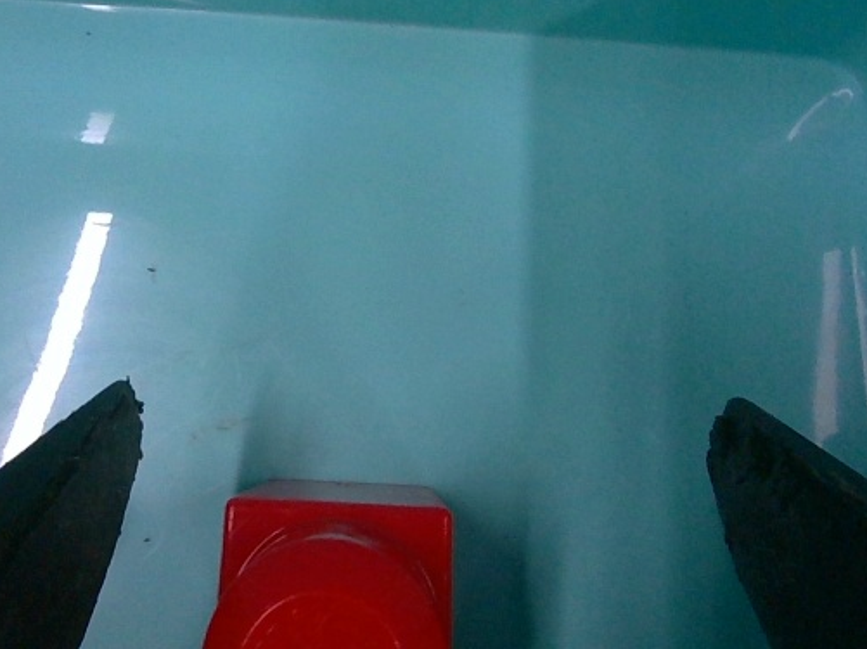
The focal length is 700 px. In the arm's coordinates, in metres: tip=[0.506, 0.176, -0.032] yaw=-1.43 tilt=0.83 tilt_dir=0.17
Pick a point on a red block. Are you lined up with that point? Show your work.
Red block: at (336, 563)
Where the gripper would land if it went straight down: (419, 425)
Offset right in the image ≈ -0.011 m
Offset up in the image ≈ -0.018 m
Image right, in the arm's axes = (cos(yaw), sin(yaw)) = (cos(-1.43), sin(-1.43)) = (0.140, -0.990)
Image up, in the arm's axes = (-sin(yaw), cos(yaw)) = (0.990, 0.140)
Move = offset right · image right + offset up · image up = -0.011 · (0.140, -0.990) + (-0.018) · (0.990, 0.140) = (-0.019, 0.008) m
Goal = tip + move = (0.506, 0.176) + (-0.019, 0.008) = (0.487, 0.184) m
Distance to move = √((-0.019)² + 0.008²) = 0.021 m
Lined up (within 0.02 m)? 0.021 ≥ 0.02, so no
